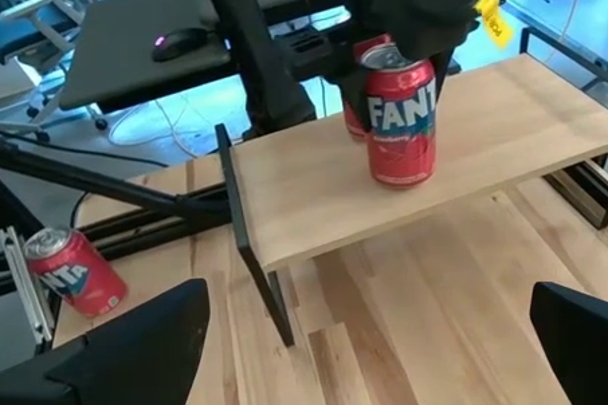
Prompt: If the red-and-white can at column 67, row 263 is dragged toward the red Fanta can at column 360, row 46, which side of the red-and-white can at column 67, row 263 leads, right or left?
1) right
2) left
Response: 1

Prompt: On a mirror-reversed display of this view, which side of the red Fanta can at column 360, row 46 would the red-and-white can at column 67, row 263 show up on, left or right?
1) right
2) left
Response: 1

